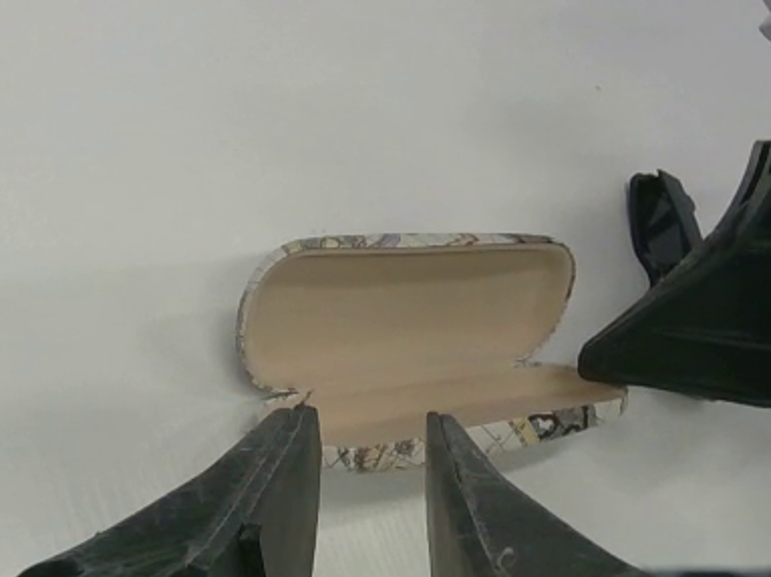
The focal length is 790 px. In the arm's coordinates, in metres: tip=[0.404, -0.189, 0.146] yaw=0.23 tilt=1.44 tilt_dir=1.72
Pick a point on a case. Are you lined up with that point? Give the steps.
Case: at (381, 330)
Going straight down, the gripper lands at: (171, 573)
Error right in the picture ≈ 0.063 m
Error up in the picture ≈ 0.099 m
Picture right, in the arm's axes = (cos(yaw), sin(yaw)) = (cos(0.23), sin(0.23)) = (0.974, 0.228)
Picture up, in the arm's axes = (-sin(yaw), cos(yaw)) = (-0.228, 0.974)
Move = error right * picture right + error up * picture up = 0.063 * (0.974, 0.228) + 0.099 * (-0.228, 0.974) = (0.039, 0.111) m
Target = tip + move = (0.404, -0.189) + (0.039, 0.111) = (0.443, -0.078) m
Length of the move = sqrt(0.039^2 + 0.111^2) = 0.118 m
Lined up (within 0.02 m)? 0.118 >= 0.02, so no
